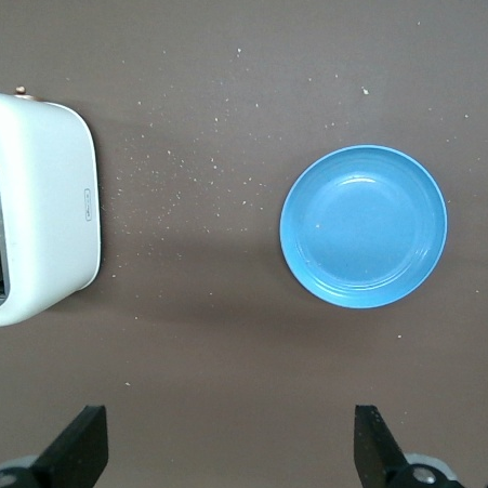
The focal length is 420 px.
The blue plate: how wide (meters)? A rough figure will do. 0.20m
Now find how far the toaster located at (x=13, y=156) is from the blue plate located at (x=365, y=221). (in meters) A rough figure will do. 0.38m
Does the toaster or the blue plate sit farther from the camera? the blue plate
